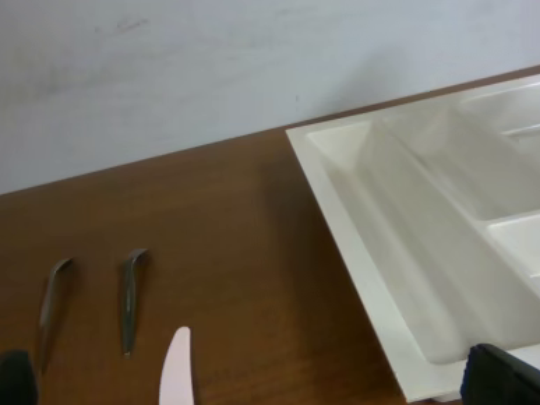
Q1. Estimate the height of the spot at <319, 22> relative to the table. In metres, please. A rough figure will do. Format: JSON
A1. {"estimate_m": 0.12}

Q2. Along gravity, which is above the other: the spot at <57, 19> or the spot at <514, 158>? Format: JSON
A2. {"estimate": "spot at <57, 19>"}

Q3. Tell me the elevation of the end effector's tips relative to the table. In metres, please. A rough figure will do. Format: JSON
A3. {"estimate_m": 0.17}

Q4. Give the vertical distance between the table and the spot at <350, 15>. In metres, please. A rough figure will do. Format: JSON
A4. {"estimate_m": 0.12}

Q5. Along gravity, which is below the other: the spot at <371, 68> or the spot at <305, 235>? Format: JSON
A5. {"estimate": "spot at <305, 235>"}

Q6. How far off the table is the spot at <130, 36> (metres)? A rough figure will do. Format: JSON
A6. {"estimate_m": 0.15}

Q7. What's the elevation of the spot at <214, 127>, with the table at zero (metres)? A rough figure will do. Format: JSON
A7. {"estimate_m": 0.02}

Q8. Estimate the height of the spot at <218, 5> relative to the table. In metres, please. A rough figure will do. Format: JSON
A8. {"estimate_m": 0.17}

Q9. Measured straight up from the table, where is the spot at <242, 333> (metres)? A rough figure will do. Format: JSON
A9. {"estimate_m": 0.00}

